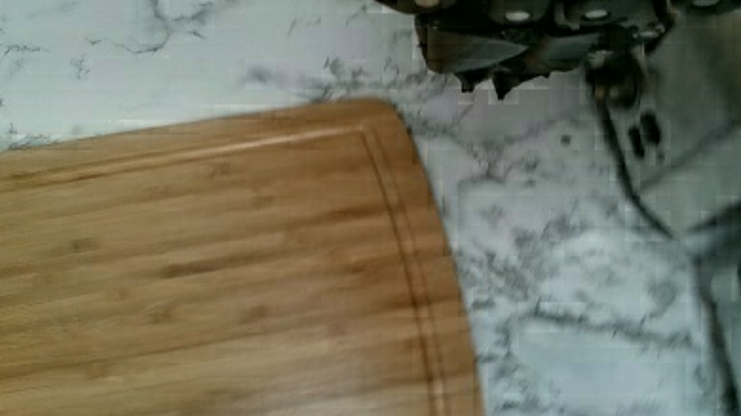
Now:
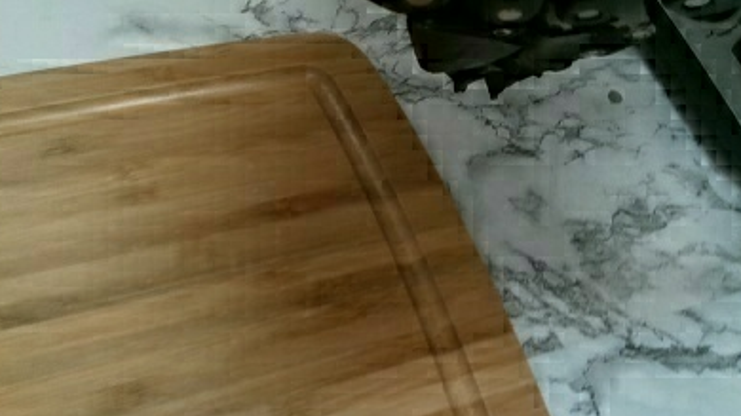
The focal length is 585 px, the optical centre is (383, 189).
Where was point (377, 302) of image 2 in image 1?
[387, 275]
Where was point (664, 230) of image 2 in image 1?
[576, 239]
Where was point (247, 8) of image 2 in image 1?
[327, 64]
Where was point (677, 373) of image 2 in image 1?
[563, 330]
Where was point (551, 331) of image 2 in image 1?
[490, 297]
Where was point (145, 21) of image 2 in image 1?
[262, 74]
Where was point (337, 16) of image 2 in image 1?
[384, 71]
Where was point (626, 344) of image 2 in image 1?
[535, 309]
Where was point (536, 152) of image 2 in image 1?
[504, 180]
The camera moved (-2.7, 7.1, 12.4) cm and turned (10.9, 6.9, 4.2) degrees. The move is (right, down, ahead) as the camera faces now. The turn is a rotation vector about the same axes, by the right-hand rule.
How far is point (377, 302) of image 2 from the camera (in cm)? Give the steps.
Same point in image 1: (387, 275)
Lens distortion: small
With the camera's turn undone = (387, 275) rotated by (-10.9, -6.9, -4.2) degrees = (325, 396)
Parallax in y = 396 - 302 = 94 px
Pixels from centre = 396 - 189 = 207 px
Depth = (focal length * move down - pixels from centre * move ahead) / parallax = (585 * 7.1 - 207 * 12.4) / 94 = (4153.5 - 2566.8) / 94 = 1586.7 / 94 = 16.9 cm
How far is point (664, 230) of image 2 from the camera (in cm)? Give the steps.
Same point in image 1: (576, 239)
Lens distortion: small
With the camera's turn undone = (576, 239) rotated by (-10.9, -6.9, -4.2) degrees = (512, 339)
Parallax in x = 512 - 664 = -152 px
Pixels from centre = 512 - 383 = 129 px
Depth = (focal length * move right - pixels from centre * move ahead) / parallax = (585 * (-2.7) - 129 * 12.4) / (-152) = (-1579.5 - 1599.6) / (-152) = -3179.1 / (-152) = 20.9 cm
